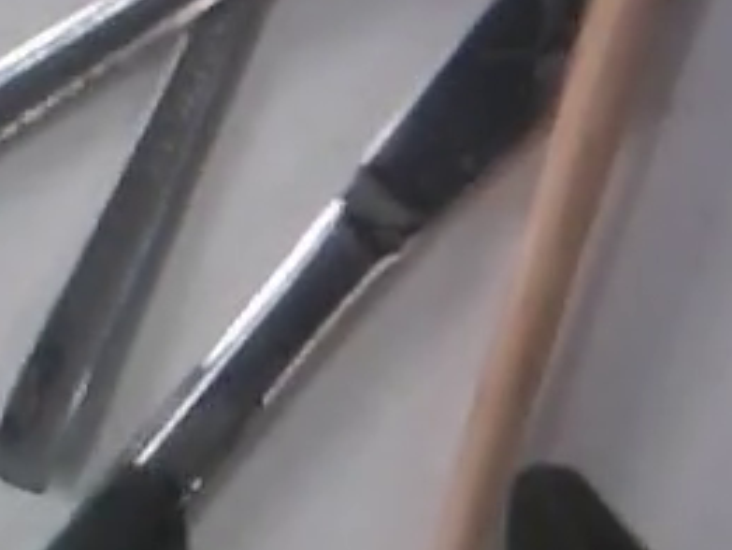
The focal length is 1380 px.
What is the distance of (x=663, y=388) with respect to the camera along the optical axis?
0.176 metres

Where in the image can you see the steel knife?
(509, 88)

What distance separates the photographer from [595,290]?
0.568ft

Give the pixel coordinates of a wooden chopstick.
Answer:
(565,203)

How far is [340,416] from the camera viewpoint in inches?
6.90

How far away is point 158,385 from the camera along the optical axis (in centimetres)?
17.7

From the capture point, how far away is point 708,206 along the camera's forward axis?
0.566 ft

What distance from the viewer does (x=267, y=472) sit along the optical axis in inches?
6.96
